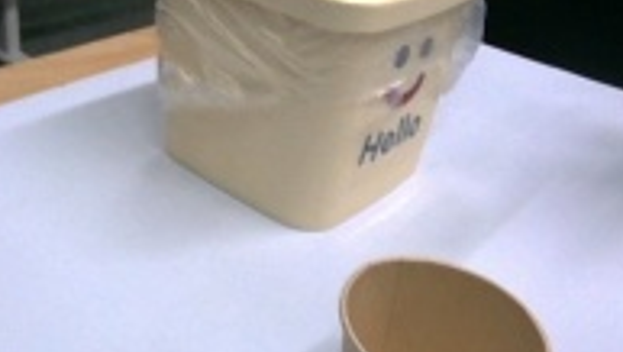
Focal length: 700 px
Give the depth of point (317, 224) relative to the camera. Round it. It's about 0.44 meters away.
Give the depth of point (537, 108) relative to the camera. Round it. It's about 0.66 meters away.
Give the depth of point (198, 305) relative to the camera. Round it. It's about 0.37 meters away.
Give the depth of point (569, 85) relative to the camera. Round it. It's about 0.73 meters away.
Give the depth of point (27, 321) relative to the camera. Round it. It's about 0.33 meters away.
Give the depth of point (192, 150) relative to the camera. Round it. It's about 0.45 meters away.
